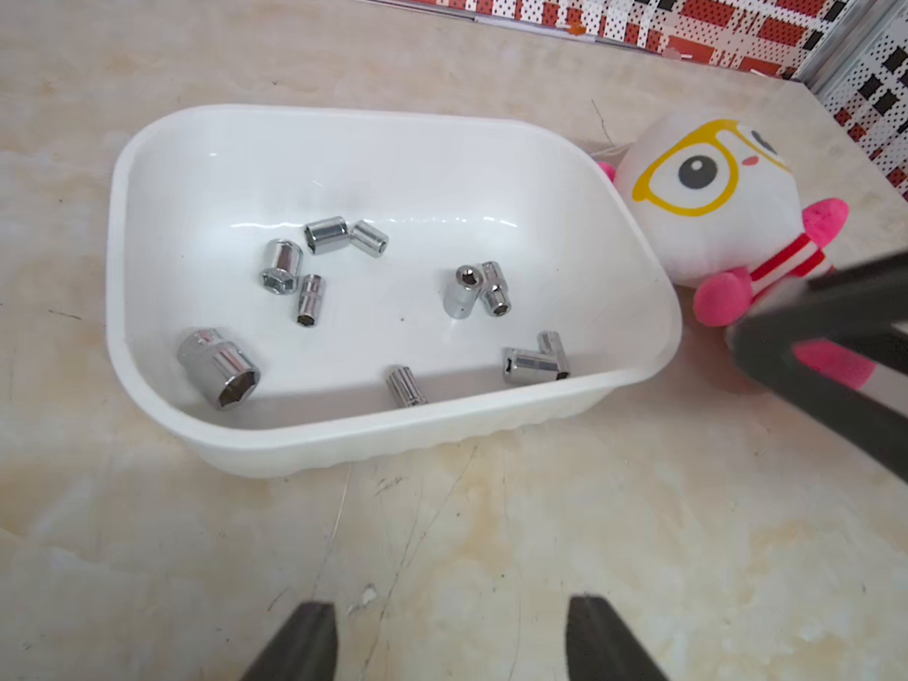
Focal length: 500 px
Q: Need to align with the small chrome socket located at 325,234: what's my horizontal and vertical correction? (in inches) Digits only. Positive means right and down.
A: [-2.7, -0.5]
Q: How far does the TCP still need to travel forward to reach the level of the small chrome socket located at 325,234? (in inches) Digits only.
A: 8.3
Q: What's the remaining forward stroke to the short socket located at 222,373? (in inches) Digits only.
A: 4.8
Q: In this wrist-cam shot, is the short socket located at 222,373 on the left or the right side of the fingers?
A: left
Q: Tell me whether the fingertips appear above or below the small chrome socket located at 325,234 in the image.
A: below
